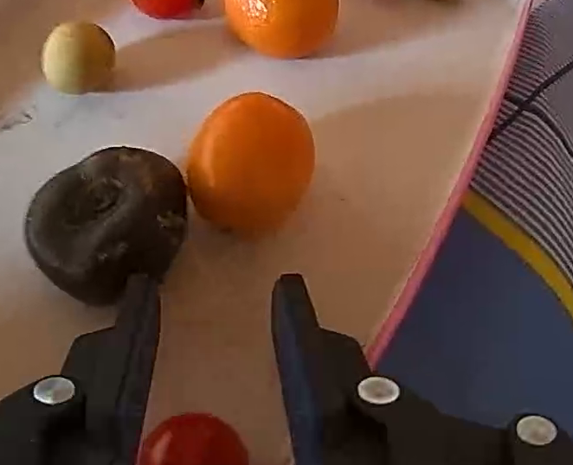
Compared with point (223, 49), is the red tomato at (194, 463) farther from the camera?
No.
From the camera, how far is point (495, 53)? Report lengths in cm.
20 cm.
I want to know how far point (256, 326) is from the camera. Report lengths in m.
0.15 m.
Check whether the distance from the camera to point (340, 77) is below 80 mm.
No.
